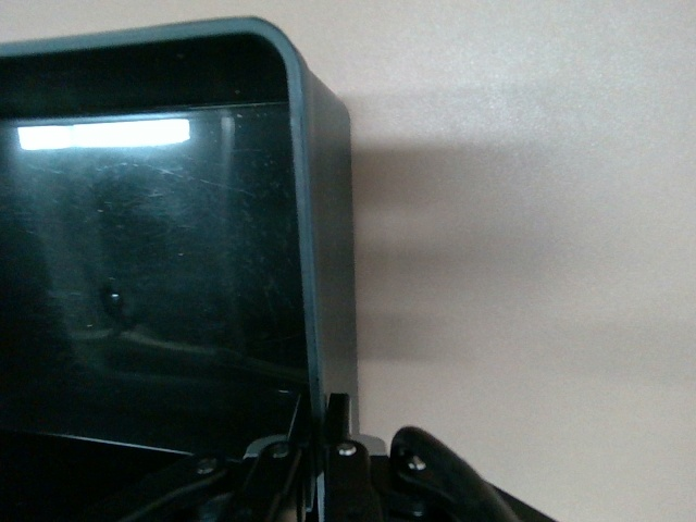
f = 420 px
Who is nearer to the camera, the surface at (226, 228) or the surface at (321, 171)? Answer in a sentence. The surface at (321, 171) sits closer.
Who is nearer to the camera, the surface at (426, 22) or the surface at (159, 258)? Answer in a sentence. The surface at (426, 22) sits closer.
Who is nearer to the camera, the surface at (340, 250) or the surface at (17, 394)? Answer in a sentence. The surface at (340, 250) sits closer.
Is it more than 10 cm from the camera to the surface at (429, 273)? Yes.
How far are the surface at (17, 394) and the surface at (340, 250) from each other? Tell me briefly. Roughly 28.5 cm.
Find the real distance, not the image one, between the surface at (426, 22) and the surface at (321, 171). Answer in a sentence. I'd say 10.9 cm.
Tell me how far it is between the surface at (159, 258) and the surface at (429, 273). Tell me briefly. Best guess: 16.1 cm.
